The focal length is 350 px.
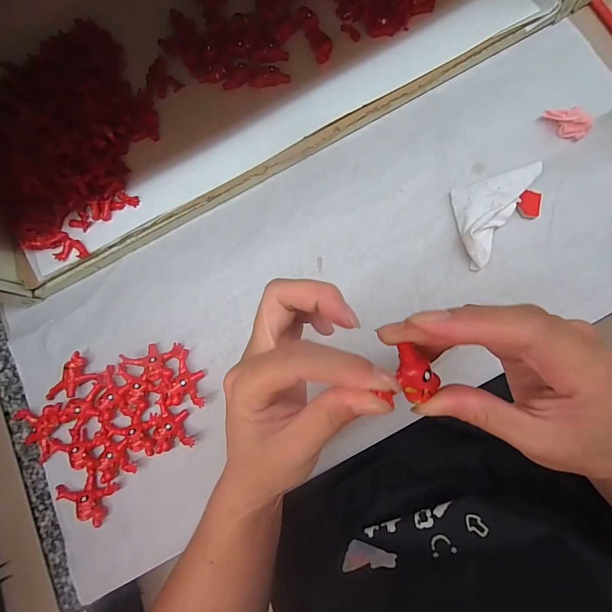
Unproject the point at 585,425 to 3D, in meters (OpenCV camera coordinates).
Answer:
(0.111, 0.047, 0.137)

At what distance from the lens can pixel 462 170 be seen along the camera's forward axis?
30.4 cm

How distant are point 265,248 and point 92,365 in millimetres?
191

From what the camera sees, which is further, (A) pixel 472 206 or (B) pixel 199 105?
(B) pixel 199 105

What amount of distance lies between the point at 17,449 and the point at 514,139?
0.520 metres

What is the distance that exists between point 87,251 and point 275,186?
18.3cm

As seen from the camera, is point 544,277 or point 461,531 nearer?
point 461,531

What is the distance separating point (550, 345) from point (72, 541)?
0.377m

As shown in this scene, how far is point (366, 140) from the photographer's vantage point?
324 mm

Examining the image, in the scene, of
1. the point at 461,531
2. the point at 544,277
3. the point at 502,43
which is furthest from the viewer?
the point at 502,43

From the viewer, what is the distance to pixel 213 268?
0.325 metres

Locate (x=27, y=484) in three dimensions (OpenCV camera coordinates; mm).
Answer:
(-240, 153, 317)

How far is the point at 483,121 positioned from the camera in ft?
1.016

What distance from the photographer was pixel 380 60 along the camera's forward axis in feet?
1.034

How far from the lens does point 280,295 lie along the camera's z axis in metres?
0.164

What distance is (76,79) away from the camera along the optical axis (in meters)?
0.337

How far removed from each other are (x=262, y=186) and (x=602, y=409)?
11.63 inches

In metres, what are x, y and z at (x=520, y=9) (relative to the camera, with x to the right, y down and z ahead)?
(0.192, -0.267, 0.298)

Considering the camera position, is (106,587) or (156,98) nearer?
(106,587)

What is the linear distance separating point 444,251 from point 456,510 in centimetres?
19.8

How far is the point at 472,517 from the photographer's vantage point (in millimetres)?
241

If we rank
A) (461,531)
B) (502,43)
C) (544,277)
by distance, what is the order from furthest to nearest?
1. (502,43)
2. (544,277)
3. (461,531)

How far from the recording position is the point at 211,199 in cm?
32.4
